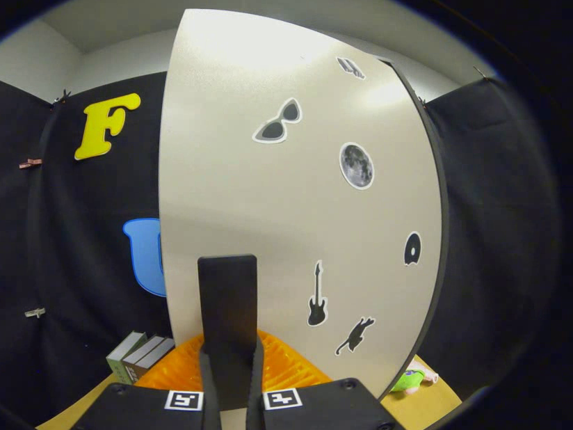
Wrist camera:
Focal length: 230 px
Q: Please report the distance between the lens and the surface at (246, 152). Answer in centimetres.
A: 14.3 cm
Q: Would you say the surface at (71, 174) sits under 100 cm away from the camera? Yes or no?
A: yes
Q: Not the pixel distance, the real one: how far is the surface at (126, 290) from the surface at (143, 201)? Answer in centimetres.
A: 34.7 cm
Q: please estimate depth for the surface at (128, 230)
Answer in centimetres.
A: 58.3 cm
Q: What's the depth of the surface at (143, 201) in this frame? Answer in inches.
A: 24.1 in
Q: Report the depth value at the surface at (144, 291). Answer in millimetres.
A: 581 mm
